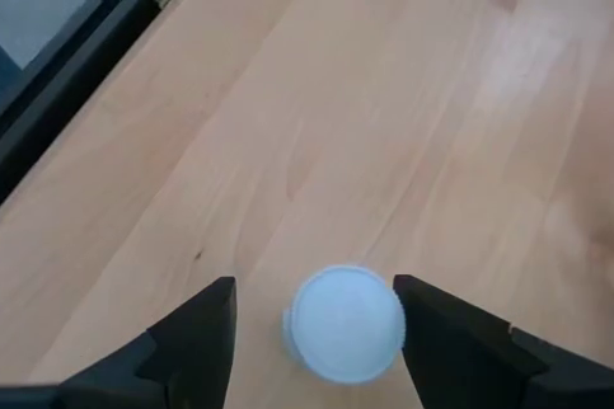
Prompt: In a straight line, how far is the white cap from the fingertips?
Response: About 0.7 inches

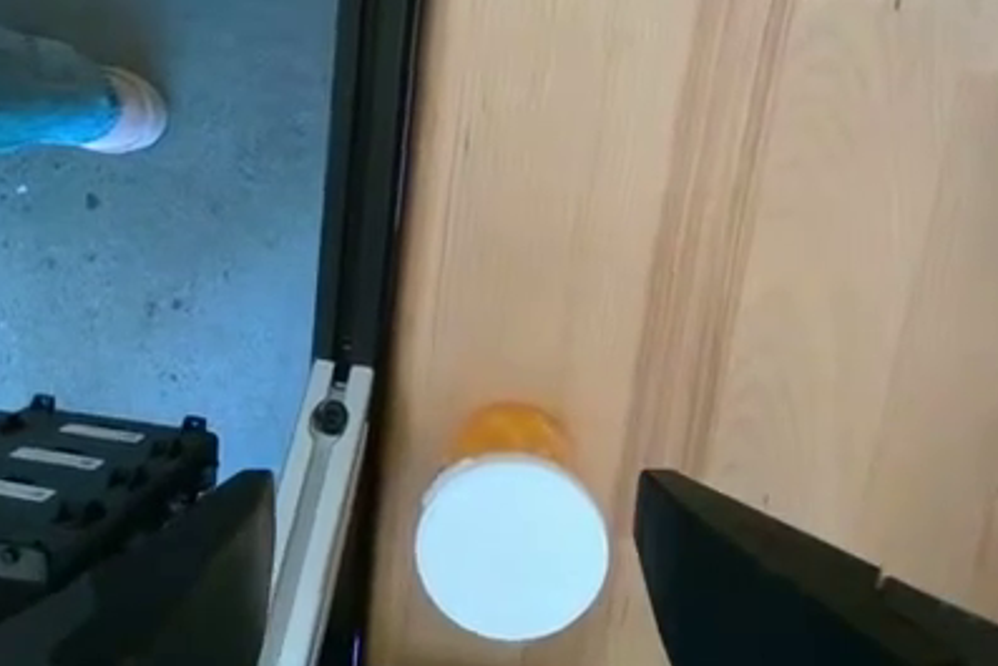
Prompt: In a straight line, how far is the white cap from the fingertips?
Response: About 3.3 inches

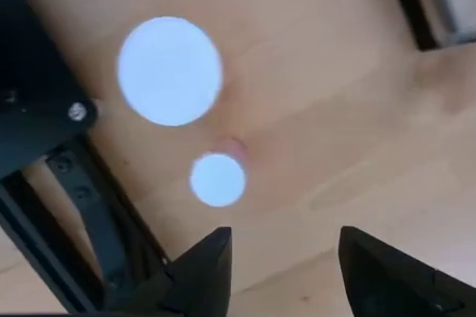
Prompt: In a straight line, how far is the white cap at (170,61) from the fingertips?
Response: About 3.5 inches

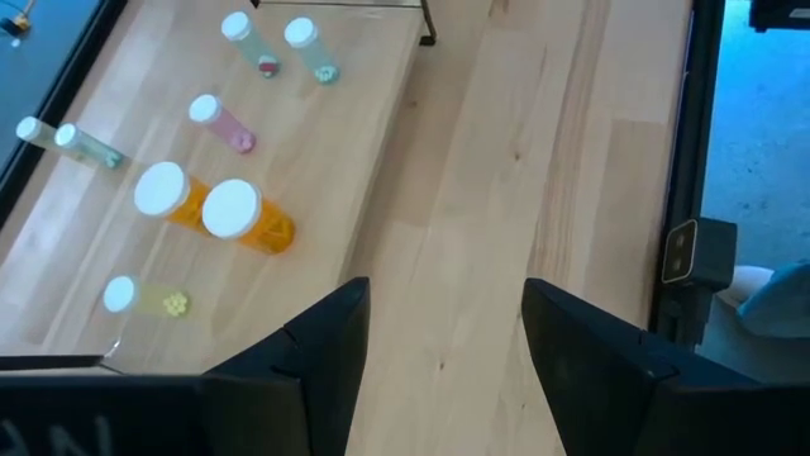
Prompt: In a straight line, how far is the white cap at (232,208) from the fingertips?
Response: About 9.4 inches

